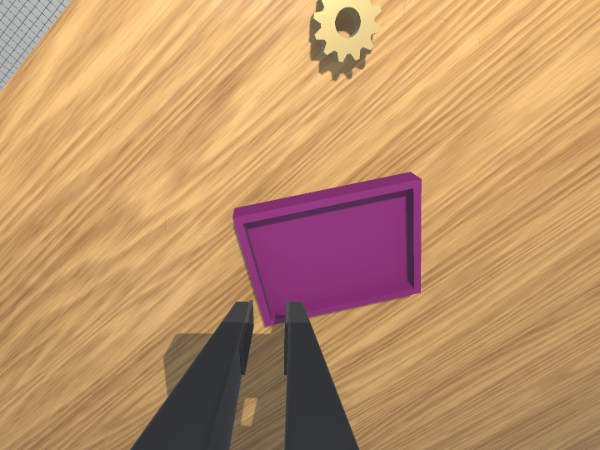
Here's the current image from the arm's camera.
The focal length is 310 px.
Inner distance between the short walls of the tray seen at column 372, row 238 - 9 cm
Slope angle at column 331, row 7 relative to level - 0°
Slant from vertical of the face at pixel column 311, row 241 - 90°
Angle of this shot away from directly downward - 27°
